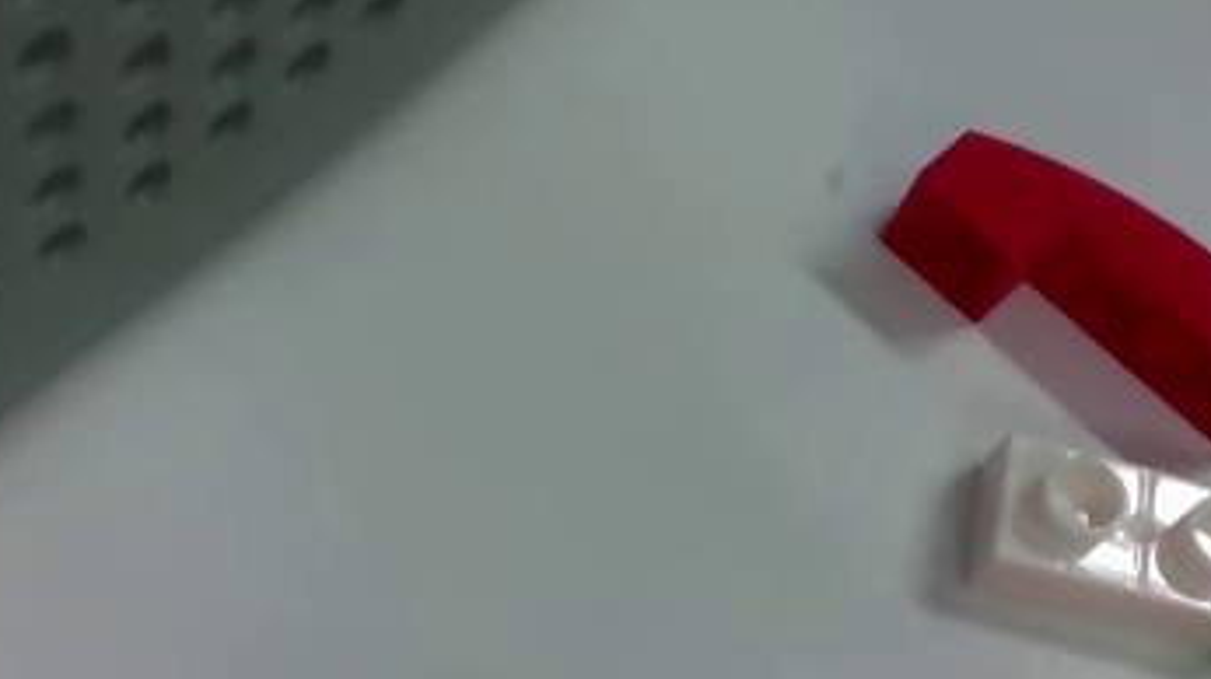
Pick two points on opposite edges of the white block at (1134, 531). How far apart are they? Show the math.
True size ≈ 1.8 cm
Edges: (1110, 628), (1150, 469)
Apparent size = √((1150 - 1110)² + (628 - 469)²) = 164 px
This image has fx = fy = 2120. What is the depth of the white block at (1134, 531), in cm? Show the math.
Depth = focal length × true size / apparent size = 2120 × 1.8 / 164 = 23.3 cm
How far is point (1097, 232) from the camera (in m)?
0.243
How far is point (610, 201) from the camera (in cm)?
25.3
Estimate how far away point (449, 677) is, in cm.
22.5
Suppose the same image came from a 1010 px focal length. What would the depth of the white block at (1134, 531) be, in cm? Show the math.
Depth = focal length × true size / apparent size = 1010 × 1.8 / 164 = 11.1 cm
